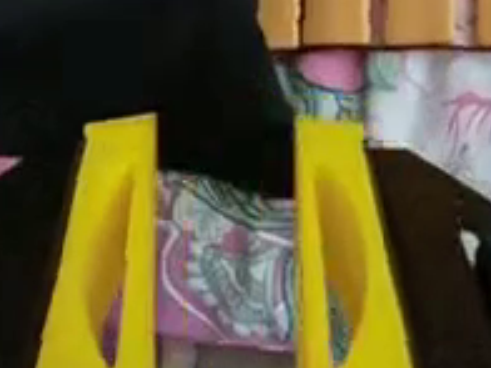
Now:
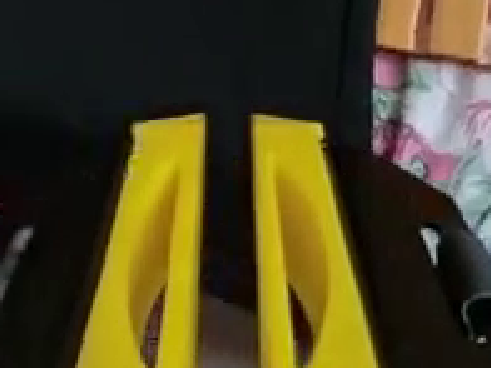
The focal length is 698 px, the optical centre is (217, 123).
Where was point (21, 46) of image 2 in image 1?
out of view
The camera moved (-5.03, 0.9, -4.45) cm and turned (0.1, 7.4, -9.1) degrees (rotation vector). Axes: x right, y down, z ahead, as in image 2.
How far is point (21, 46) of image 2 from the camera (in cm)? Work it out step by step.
Same point in image 1: out of view, so can't triangulate
Depth ≈ 31.4 cm
